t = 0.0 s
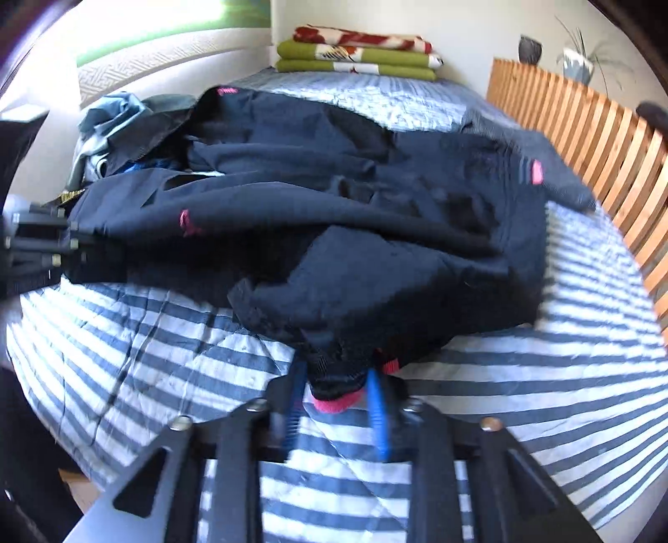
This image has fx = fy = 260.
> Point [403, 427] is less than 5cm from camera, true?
nope
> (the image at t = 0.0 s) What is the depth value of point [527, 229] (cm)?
18.4cm
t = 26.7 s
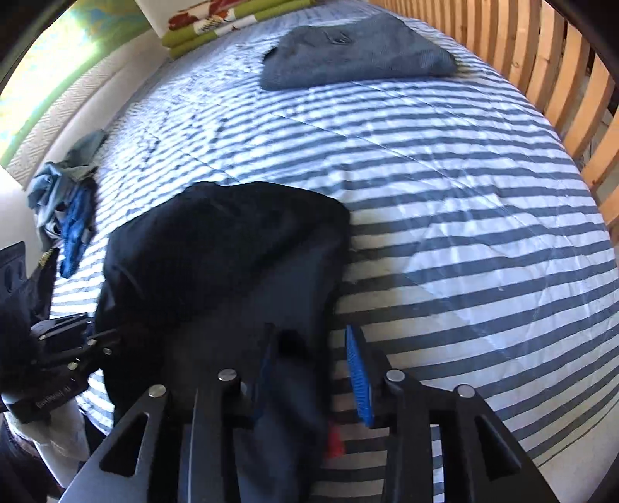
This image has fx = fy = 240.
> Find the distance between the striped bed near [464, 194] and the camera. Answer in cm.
15.5cm
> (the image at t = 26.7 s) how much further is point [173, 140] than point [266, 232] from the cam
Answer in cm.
15.2cm
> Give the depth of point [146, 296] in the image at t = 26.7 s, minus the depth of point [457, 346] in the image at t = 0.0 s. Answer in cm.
-2.4cm
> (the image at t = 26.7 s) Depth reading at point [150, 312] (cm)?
13.8cm
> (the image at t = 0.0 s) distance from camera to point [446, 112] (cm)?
50.7cm
